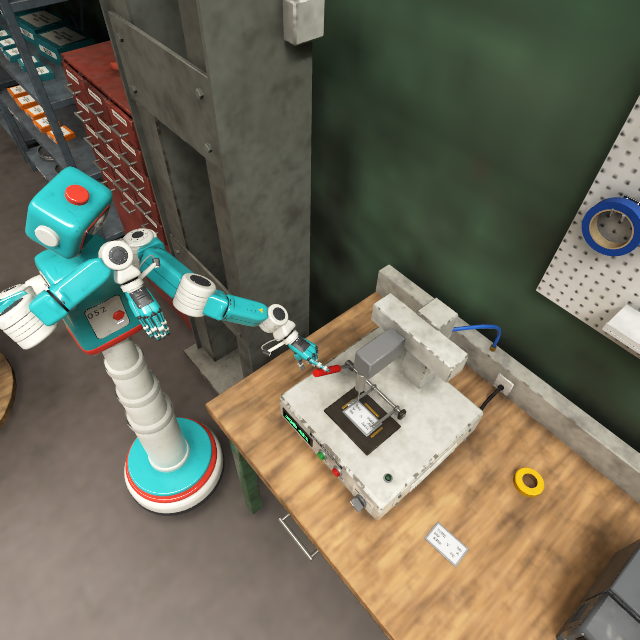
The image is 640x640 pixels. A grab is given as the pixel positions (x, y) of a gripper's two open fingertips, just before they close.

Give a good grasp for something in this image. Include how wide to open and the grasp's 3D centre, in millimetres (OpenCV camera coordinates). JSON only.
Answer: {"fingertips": [[512, 470], [542, 496]], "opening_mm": 90, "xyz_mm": [526, 413, 1251]}

